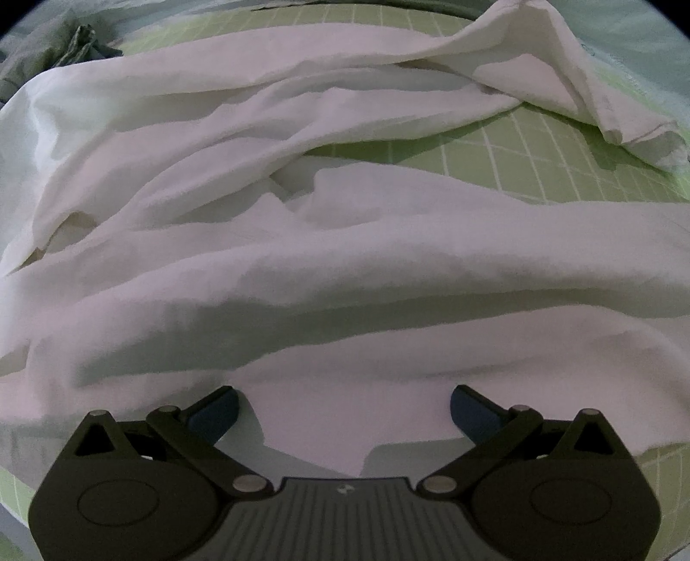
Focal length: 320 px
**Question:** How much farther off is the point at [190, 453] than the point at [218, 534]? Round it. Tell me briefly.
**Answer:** That's about 3 centimeters.

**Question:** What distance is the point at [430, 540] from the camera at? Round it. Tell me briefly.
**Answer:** Its depth is about 4 centimeters.

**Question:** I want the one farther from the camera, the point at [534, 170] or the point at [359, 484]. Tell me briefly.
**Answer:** The point at [534, 170] is the farther one.

